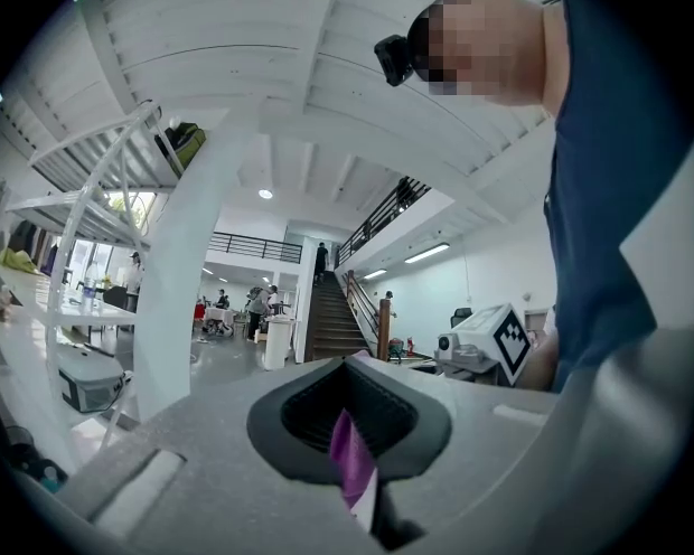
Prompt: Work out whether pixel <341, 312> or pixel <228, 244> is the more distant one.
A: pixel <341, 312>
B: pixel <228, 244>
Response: B

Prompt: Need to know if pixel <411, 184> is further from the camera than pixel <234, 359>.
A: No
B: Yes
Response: B

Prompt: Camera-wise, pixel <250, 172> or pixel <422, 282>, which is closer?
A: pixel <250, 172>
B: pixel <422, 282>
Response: B

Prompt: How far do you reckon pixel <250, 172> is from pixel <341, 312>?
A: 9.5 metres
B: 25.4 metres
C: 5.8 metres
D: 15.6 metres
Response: C

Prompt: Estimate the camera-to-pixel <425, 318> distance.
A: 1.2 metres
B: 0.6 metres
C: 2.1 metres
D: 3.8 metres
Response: D

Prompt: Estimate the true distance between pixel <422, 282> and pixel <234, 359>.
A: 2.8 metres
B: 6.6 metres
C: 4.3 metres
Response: C

